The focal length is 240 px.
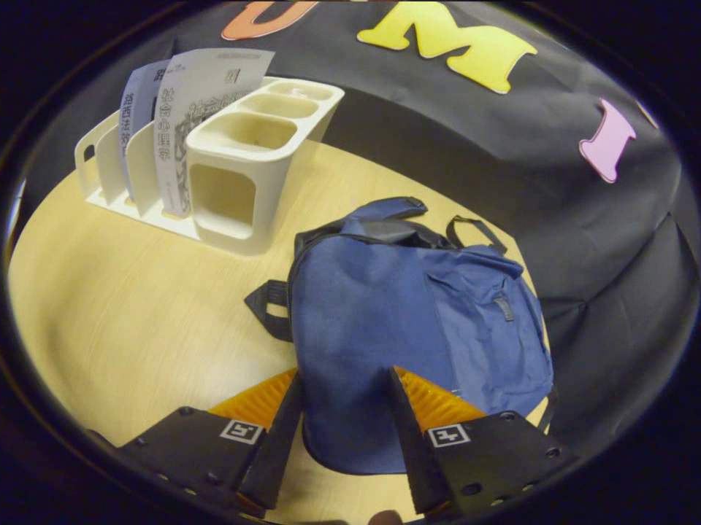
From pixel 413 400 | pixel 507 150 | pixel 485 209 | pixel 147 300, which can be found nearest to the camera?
pixel 413 400

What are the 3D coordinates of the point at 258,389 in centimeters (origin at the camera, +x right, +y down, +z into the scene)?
(-5.0, 7.6, 10.6)

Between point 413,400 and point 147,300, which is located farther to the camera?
point 147,300

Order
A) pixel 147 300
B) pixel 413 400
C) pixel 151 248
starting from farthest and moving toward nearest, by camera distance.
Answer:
pixel 151 248 → pixel 147 300 → pixel 413 400

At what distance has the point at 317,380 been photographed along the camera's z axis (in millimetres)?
140

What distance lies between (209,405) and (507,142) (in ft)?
2.410

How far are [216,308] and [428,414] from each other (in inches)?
8.98

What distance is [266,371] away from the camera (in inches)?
7.83

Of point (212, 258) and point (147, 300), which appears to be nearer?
point (147, 300)

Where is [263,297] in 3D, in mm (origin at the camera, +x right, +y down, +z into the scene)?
(-94, 42, 246)

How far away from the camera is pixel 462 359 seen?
0.221 metres

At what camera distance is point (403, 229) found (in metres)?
0.315

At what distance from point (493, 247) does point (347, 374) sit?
1.737 ft

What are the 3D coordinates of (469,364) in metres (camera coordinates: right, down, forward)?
(0.134, 0.124, 0.220)

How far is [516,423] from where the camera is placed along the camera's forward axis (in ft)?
0.179

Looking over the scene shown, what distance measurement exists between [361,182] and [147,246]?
16.58 inches

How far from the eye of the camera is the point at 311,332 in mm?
164

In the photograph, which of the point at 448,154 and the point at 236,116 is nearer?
the point at 236,116

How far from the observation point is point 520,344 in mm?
264

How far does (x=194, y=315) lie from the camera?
0.209 meters

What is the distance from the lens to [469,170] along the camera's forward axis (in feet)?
1.681

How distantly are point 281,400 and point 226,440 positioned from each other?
0.157 ft

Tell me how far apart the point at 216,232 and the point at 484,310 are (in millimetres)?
366
